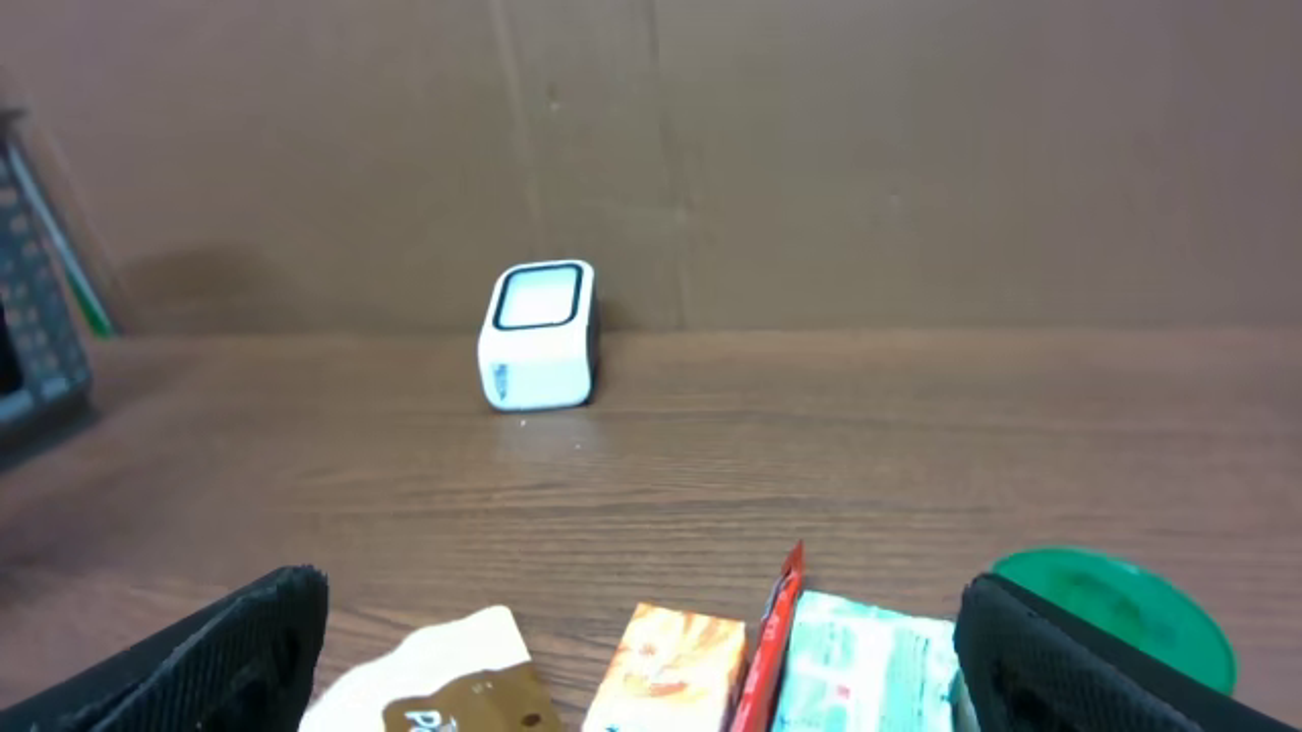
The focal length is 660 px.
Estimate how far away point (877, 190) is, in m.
0.54
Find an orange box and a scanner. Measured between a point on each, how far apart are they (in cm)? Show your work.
Orange box: pixel (662, 661), depth ~ 27.4 cm
Scanner: pixel (542, 334), depth ~ 52.0 cm
Difference in the image plane ~ 17.1 cm
Depth difference = 52.0 - 27.4 = 24.6 cm
Straight-line distance = sqrt(difference in the image plane**2 + depth difference**2) = sqrt(17.1**2 + 24.6**2) = 30.0 cm
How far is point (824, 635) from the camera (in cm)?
27.6
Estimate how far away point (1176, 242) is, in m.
0.50
